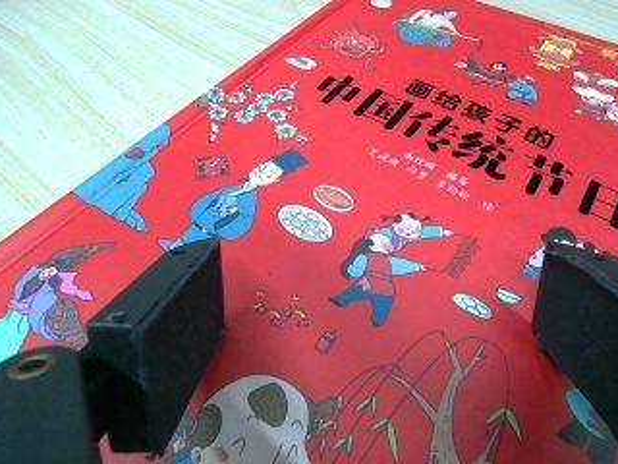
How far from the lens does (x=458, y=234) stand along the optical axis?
0.375 ft

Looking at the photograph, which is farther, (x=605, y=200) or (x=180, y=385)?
(x=605, y=200)

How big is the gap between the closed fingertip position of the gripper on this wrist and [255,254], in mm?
31

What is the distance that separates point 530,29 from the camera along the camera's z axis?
171 millimetres

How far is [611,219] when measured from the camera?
0.12 metres

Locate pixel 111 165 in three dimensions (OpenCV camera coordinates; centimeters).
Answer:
(-6.2, -2.1, 13.7)

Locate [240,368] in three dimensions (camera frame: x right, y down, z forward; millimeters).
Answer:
(-15, 31, 97)

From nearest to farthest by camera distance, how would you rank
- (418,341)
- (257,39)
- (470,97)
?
(418,341) → (470,97) → (257,39)

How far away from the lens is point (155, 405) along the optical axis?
63 millimetres

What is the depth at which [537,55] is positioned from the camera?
160 mm

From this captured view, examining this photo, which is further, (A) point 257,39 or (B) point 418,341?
(A) point 257,39

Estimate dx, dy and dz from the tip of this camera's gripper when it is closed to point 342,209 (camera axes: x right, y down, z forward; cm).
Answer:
(-0.7, -1.3, 1.0)

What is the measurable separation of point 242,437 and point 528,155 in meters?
0.12

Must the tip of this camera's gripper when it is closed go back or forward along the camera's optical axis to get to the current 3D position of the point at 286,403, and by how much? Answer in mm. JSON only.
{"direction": "back", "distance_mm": 19}

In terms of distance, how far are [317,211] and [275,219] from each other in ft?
0.04

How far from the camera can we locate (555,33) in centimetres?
16.9

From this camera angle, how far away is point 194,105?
0.498 feet

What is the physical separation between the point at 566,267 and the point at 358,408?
0.169 ft

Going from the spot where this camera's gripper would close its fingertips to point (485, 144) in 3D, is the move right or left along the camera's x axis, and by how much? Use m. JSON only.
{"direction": "right", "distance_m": 0.041}

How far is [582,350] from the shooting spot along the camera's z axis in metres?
0.07

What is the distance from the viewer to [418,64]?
0.16 m

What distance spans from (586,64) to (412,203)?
103 millimetres

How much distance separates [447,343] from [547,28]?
152 mm

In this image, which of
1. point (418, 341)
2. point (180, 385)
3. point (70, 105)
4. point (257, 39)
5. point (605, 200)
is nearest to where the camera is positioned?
point (180, 385)

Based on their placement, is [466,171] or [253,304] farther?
[466,171]

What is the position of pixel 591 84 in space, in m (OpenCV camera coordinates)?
(0.106, -0.055, 0.149)

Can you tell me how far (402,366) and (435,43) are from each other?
133mm
